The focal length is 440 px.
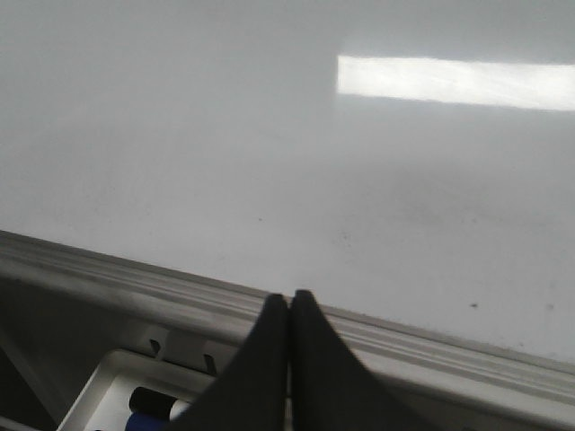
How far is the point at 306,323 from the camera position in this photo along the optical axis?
3.69 inches

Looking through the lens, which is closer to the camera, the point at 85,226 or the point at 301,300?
the point at 301,300

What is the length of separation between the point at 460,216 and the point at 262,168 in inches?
3.14

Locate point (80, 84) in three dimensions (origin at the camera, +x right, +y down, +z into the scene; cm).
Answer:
(-9.7, -5.6, 20.3)

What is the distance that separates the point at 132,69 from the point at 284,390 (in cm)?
17.1

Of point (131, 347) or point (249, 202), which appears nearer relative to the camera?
point (249, 202)

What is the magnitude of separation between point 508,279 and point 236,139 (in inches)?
4.68

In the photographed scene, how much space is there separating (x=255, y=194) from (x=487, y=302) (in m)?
0.097

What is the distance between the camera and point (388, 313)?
164 millimetres

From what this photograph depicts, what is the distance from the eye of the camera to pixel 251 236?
17.9 centimetres

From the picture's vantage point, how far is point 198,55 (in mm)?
194

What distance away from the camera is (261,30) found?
0.618 feet

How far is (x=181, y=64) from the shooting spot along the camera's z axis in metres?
0.195

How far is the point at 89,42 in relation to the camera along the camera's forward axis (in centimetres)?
20.6

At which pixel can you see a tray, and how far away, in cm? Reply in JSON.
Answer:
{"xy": [108, 395], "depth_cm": 29.8}

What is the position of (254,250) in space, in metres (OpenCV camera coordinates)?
(-0.015, 0.018, 0.177)

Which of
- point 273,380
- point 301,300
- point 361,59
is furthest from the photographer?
point 361,59

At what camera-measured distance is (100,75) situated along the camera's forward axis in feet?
0.662
